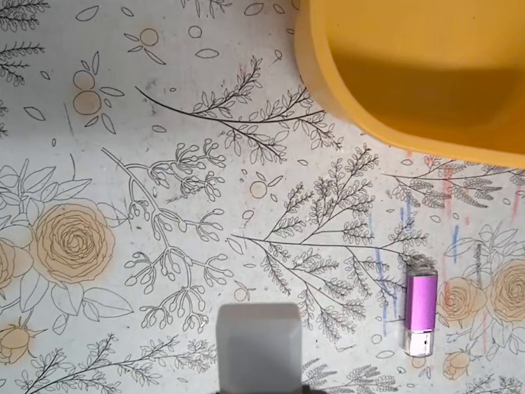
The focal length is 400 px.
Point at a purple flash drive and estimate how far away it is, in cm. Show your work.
Location: (421, 276)
Endpoints: (417, 356), (423, 265)
Apparent size = √((423 − 417)² + (356 − 265)²) = 91 px
Real size ≈ 5.0 cm
Depth = focal length × real size ÷ apparent size = 400 × 5.0 ÷ 91 = 22.0 cm
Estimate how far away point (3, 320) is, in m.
0.194
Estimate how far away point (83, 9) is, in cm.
18.5
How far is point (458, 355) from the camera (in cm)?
24.5
